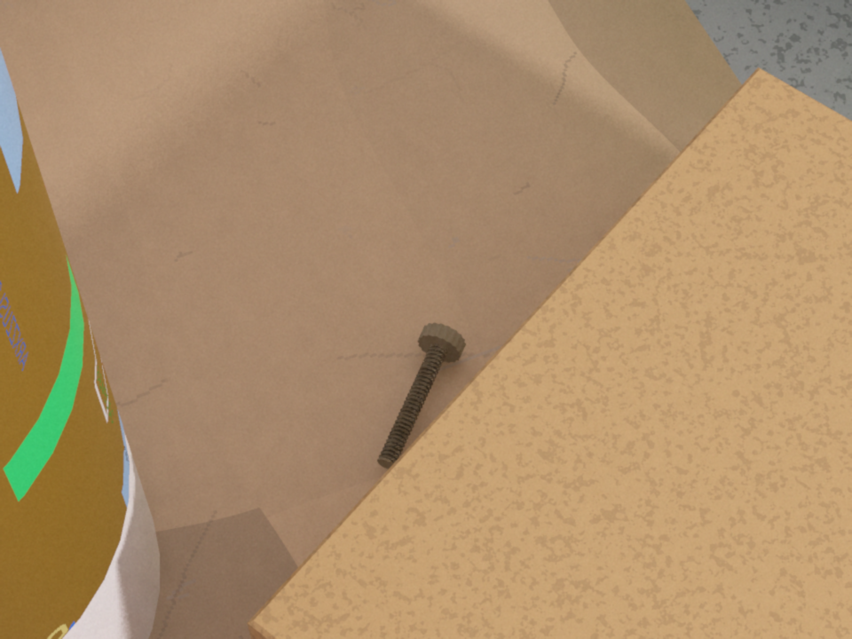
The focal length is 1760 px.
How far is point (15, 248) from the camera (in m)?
0.231
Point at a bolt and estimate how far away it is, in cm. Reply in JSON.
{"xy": [437, 352], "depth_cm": 36.5}
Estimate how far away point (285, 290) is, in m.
0.381
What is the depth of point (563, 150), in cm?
40.0
